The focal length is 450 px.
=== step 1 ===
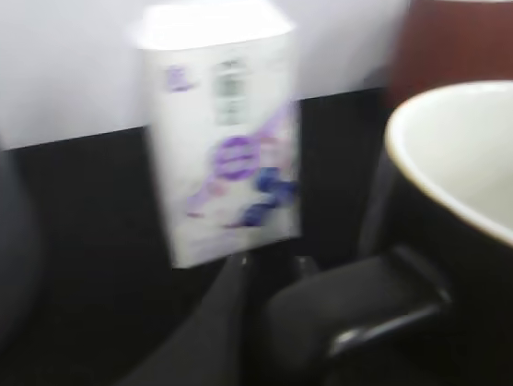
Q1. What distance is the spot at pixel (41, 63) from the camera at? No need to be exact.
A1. 27 cm

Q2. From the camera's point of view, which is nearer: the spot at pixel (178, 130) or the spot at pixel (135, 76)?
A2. The spot at pixel (178, 130)

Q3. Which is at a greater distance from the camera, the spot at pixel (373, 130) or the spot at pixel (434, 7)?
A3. The spot at pixel (373, 130)

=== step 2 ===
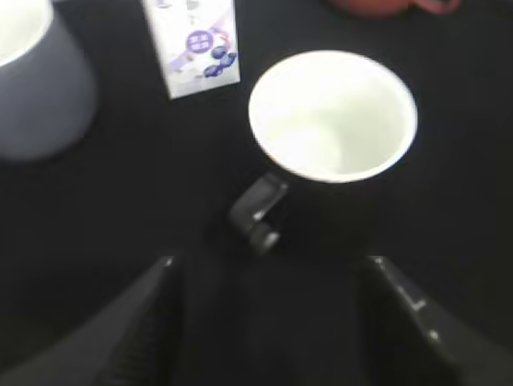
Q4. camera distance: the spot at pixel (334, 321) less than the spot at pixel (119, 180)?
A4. Yes

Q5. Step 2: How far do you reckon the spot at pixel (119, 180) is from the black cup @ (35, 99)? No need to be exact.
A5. 7 cm

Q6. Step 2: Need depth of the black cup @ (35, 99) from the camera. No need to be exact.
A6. 27 cm

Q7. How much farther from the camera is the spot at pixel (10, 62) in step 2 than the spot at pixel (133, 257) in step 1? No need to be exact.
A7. 5 cm

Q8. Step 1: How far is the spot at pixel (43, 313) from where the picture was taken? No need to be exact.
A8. 17 cm

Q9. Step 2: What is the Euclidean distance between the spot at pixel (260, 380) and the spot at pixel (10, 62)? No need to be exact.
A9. 21 cm

